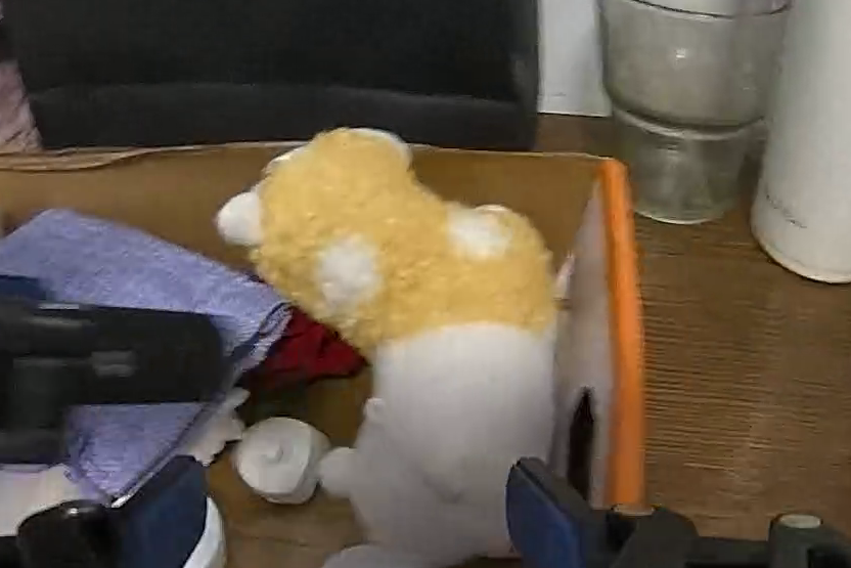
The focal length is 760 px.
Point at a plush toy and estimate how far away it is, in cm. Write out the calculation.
Position in the image: (419, 312)
Endpoints: (355, 128), (467, 561)
Apparent size = sqrt((467 - 355)**2 + (561 - 128)**2) = 447 px
True size ~ 12.8 cm
Depth = focal length * true size / apparent size = 760 * 12.8 / 447 = 21.8 cm
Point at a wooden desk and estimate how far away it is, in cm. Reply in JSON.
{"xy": [757, 374], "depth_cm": 25.3}
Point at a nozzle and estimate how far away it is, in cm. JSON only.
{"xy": [281, 461], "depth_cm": 23.9}
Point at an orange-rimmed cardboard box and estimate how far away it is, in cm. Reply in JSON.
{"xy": [624, 292], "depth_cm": 19.5}
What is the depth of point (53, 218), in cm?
30.5
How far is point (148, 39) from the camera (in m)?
0.324
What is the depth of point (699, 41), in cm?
25.1
